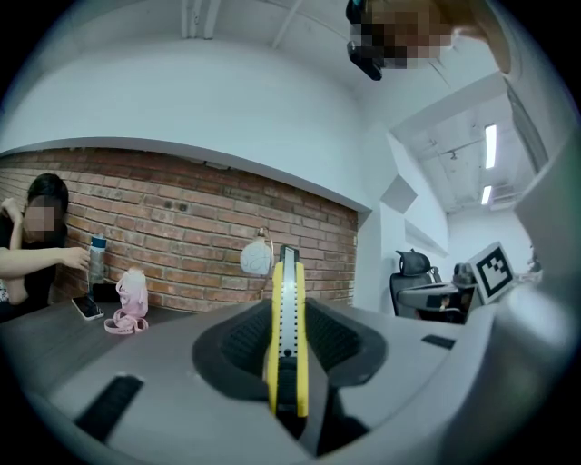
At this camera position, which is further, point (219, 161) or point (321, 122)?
point (321, 122)

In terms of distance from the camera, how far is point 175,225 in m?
0.481

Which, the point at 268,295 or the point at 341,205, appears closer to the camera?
the point at 268,295

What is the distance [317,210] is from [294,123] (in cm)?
51.3

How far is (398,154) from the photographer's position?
0.769m

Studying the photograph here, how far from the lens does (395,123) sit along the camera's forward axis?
769mm

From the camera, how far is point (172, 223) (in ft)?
1.563

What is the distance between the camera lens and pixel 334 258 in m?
0.821

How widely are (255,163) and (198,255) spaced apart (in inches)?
17.96

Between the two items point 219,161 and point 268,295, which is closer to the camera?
point 219,161

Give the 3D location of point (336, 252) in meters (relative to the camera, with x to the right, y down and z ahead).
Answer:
(0.299, 0.127, 0.833)

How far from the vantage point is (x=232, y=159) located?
507mm

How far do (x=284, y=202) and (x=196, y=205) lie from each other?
42.7cm

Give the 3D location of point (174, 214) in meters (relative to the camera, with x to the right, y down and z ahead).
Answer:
(-0.487, -0.074, 0.483)

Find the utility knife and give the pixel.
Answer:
(286, 335)

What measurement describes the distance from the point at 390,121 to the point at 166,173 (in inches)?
63.03

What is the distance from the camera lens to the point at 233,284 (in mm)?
557

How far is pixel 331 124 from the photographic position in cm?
78.6
